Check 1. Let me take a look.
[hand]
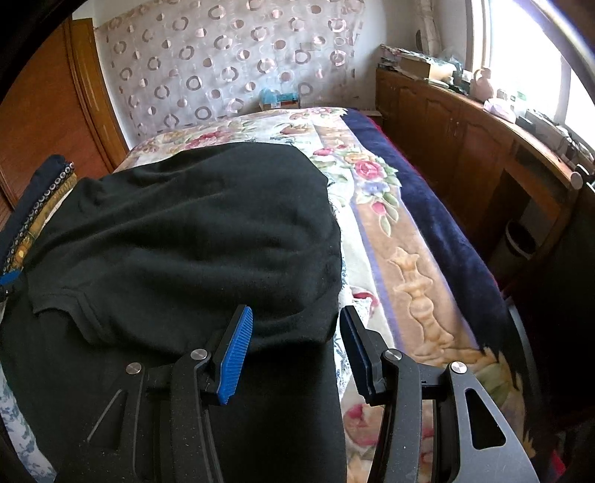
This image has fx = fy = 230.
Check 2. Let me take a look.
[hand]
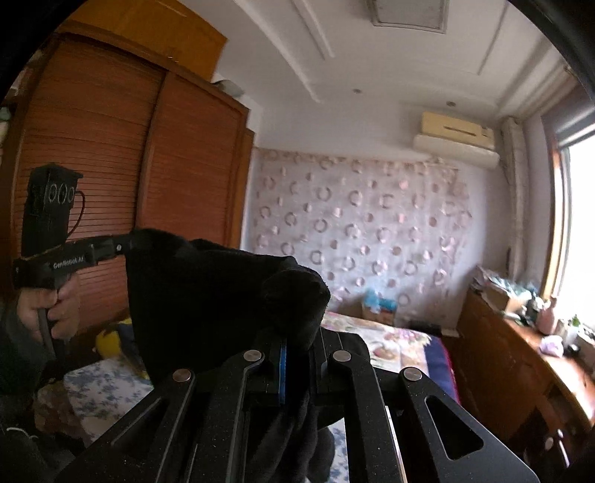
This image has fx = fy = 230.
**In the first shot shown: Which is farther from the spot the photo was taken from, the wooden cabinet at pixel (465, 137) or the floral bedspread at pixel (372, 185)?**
the wooden cabinet

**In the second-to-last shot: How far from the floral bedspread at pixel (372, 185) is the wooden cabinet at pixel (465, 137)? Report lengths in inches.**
approximately 31.9 inches

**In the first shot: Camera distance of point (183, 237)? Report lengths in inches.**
approximately 6.3 inches

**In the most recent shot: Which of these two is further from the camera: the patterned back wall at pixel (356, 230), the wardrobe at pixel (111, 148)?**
the patterned back wall

